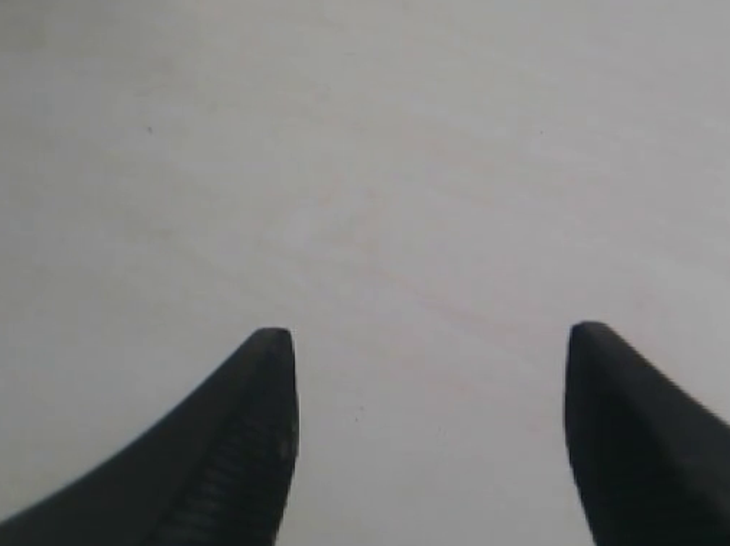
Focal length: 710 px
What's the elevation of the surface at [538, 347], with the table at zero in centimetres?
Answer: Relative to the table, the height of the surface at [538, 347] is 0.0 centimeters.
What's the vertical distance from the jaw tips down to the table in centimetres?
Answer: The tool tip's height over the table is 21.5 centimeters.
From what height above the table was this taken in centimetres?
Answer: The camera is 33.8 centimeters above the table.
